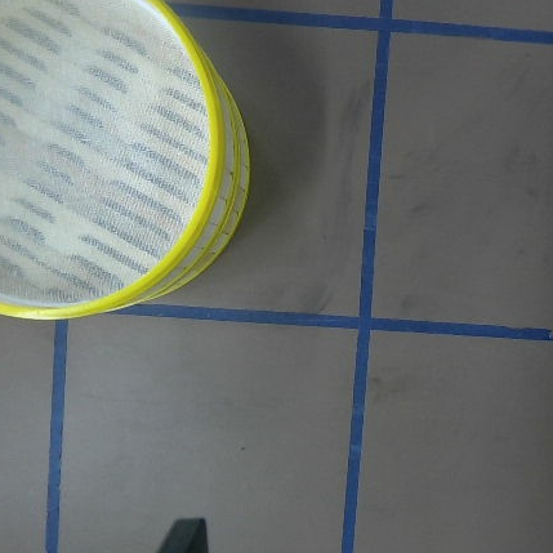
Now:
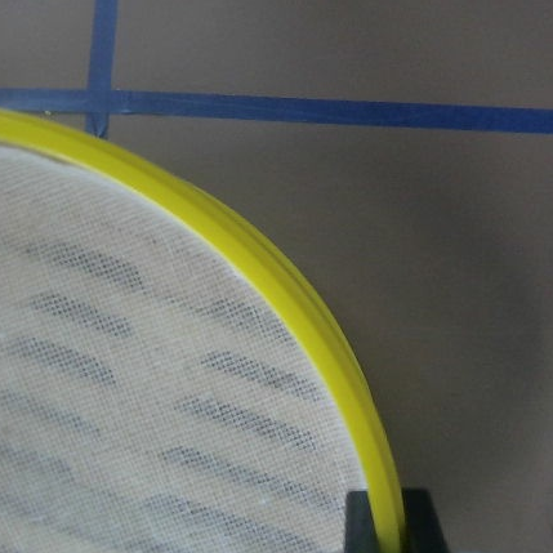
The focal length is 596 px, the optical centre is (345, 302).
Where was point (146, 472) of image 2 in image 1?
[111, 153]
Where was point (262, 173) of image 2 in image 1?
hidden
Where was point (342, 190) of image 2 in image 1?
[212, 54]
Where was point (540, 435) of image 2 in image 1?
[317, 186]
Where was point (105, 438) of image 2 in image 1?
[92, 139]
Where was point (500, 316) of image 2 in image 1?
[296, 123]
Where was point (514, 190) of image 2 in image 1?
[303, 56]
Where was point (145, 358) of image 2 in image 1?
[110, 102]
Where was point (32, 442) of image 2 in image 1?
[59, 141]
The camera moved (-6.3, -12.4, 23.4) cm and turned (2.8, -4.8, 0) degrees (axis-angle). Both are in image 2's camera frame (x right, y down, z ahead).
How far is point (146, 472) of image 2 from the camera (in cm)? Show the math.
Same point in image 1: (111, 153)
Lens distortion: small
Corrected for the turn = (111, 153) rotated by (-2.8, 4.8, 0) degrees = (169, 187)
Parallax in y = 187 - 472 = -285 px
Pixels from centre = 187 - 302 = -115 px
Depth = (focal length · move down - pixels from centre · move ahead) / parallax = (596 · (-12.4) - (-115) · 23.4) / (-285) = (-7390.4 - (-2691)) / (-285) = -4699.4 / (-285) = 16.5 cm
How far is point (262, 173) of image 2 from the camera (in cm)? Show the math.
Same point in image 1: hidden, so can't triangulate
Depth by eye ≈ 24.9 cm
